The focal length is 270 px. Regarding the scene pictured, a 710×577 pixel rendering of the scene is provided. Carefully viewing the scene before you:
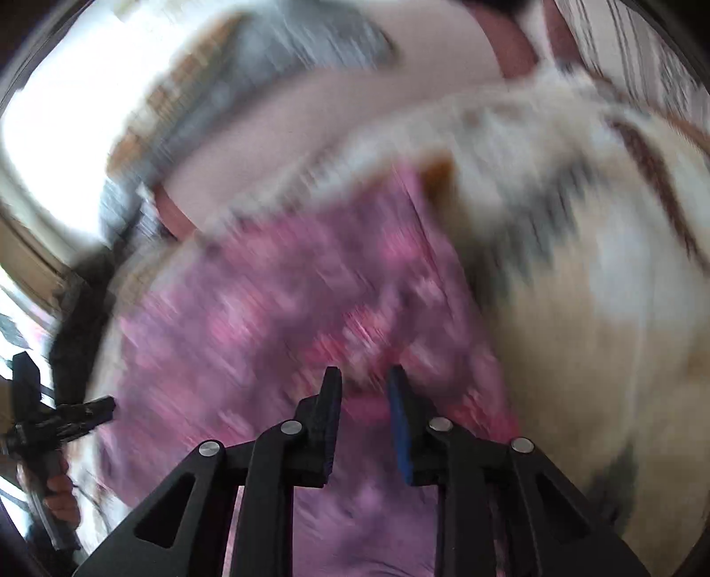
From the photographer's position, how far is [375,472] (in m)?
0.107

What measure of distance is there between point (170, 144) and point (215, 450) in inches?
17.06

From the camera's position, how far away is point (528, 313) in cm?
11.6

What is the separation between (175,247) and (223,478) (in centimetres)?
53.8

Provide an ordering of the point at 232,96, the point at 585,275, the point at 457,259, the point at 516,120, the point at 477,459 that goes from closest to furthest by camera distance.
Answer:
the point at 477,459 < the point at 585,275 < the point at 457,259 < the point at 516,120 < the point at 232,96

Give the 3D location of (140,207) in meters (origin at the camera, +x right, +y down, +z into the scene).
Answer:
(-0.531, -0.232, 0.488)

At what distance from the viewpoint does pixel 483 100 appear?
0.261m

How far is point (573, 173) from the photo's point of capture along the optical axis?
0.455 ft

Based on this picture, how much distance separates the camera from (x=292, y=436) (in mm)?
75

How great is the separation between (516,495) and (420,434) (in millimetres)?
37

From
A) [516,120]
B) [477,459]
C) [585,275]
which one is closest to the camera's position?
[477,459]

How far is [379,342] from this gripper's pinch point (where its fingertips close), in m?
0.022

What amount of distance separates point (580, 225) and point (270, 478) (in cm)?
19.1

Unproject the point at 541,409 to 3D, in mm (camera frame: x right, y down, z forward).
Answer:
(78, 45, 90)

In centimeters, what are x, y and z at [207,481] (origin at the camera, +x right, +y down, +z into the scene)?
(-3.9, 4.8, 5.3)

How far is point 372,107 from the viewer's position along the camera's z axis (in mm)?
333

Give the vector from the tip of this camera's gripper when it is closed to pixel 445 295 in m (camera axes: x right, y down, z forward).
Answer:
(0.045, -0.040, 0.010)

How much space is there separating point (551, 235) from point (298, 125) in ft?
1.237

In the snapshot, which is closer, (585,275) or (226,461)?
(226,461)

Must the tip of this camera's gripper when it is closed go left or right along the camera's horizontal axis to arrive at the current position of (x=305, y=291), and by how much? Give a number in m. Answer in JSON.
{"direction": "left", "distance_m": 0.035}

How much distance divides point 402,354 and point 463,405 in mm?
40

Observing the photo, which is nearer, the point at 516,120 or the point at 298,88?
the point at 516,120

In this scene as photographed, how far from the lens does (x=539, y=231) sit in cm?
13.2

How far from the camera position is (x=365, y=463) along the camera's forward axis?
0.363 ft

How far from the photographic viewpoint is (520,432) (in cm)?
9.0

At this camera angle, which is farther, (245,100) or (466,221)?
(245,100)

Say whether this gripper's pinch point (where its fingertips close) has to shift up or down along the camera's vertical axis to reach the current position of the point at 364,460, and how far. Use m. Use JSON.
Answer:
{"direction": "down", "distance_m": 0.037}
